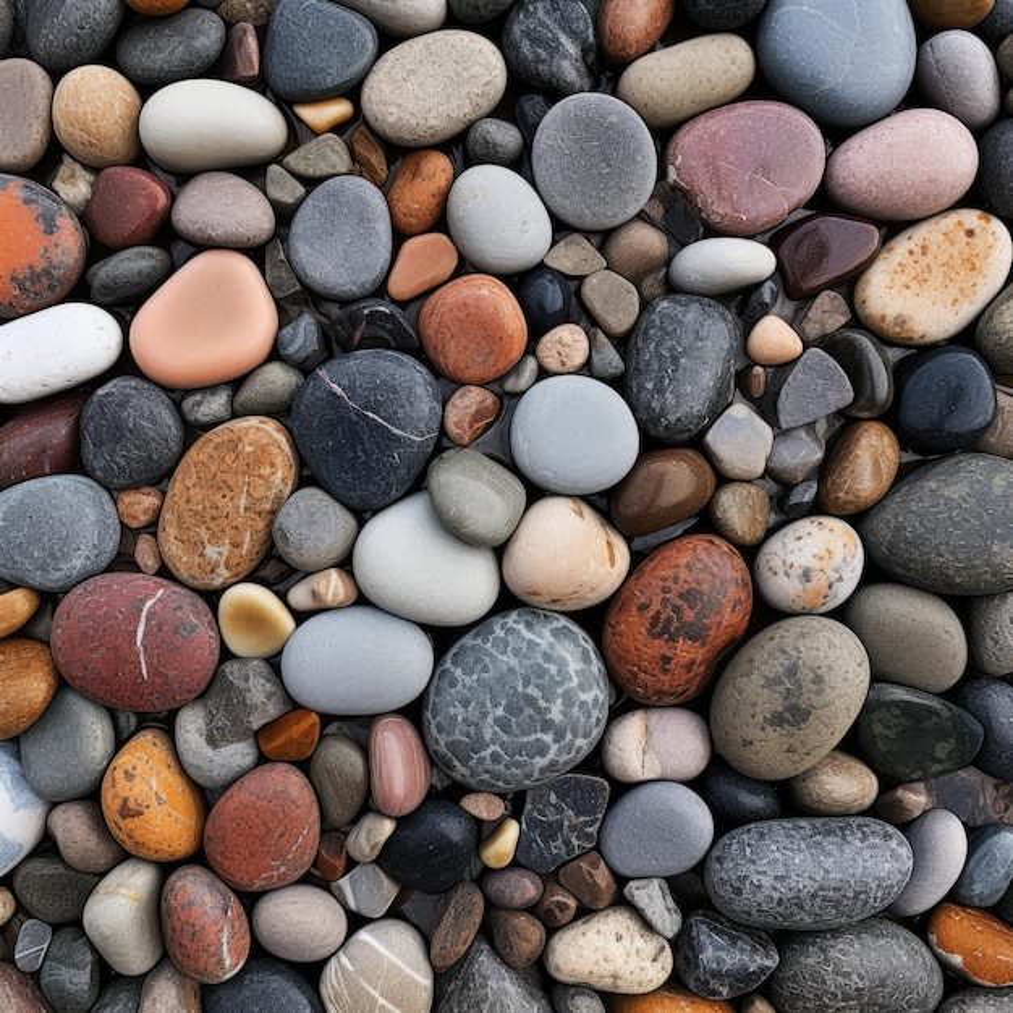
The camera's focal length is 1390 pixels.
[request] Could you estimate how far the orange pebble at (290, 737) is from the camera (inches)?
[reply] about 16.8 in
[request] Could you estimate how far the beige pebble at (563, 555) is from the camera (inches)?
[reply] about 16.5 in
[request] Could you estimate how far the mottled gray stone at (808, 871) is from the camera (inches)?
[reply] about 16.7 in
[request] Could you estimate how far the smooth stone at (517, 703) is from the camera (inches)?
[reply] about 16.7 in
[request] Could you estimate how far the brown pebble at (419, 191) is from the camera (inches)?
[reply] about 16.9 in
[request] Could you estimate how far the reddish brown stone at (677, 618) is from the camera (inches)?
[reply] about 16.7 in
